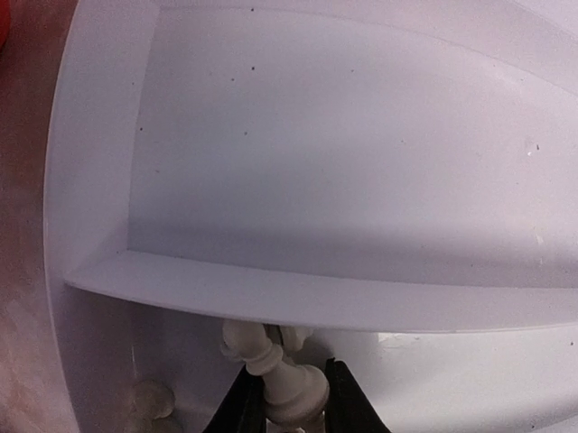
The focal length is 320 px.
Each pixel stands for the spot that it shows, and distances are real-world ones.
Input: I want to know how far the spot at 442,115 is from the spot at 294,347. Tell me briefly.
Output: Just about 84 mm.
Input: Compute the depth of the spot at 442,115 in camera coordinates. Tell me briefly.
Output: Roughly 87 mm.
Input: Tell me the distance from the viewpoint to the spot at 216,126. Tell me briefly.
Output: About 87 mm from the camera.
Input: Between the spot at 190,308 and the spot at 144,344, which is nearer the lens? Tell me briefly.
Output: the spot at 190,308
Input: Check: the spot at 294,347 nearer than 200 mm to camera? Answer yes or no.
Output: yes
